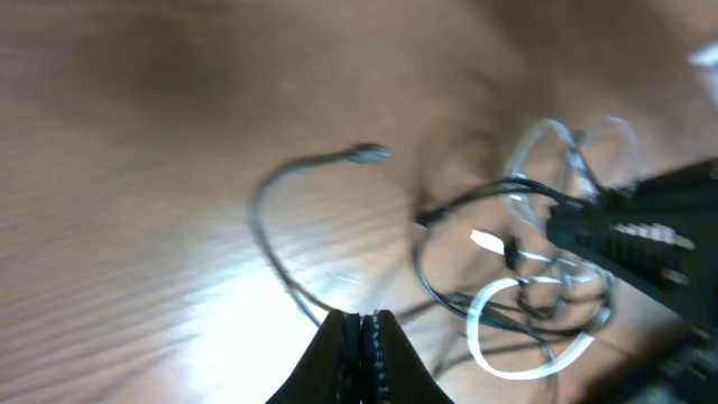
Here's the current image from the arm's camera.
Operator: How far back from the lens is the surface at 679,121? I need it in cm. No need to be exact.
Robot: Approximately 34 cm.
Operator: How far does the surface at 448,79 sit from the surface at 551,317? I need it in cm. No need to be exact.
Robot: Approximately 21 cm.
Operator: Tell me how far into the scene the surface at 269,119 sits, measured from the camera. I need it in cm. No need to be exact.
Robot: Approximately 23 cm.
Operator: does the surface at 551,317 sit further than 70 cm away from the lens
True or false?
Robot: False.
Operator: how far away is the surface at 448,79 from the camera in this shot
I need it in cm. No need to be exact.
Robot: Approximately 26 cm.
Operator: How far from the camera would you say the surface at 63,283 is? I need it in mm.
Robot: Approximately 198 mm.
